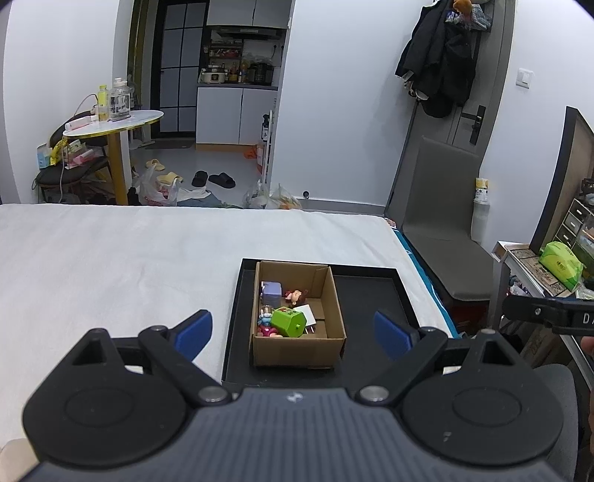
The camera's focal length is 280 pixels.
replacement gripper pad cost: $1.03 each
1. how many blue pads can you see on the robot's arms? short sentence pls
There are two blue pads.
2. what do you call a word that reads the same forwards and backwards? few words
A palindrome
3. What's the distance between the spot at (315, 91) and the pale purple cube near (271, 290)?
1.35 m.
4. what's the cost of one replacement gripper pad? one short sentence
One replacement gripper pad costs $1.03.
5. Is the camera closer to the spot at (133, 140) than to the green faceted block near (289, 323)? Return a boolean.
False
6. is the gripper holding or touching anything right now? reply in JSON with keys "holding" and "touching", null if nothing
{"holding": null, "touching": null}
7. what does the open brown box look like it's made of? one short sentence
It looks like it's made of cardboard.
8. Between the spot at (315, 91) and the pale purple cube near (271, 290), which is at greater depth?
The spot at (315, 91).
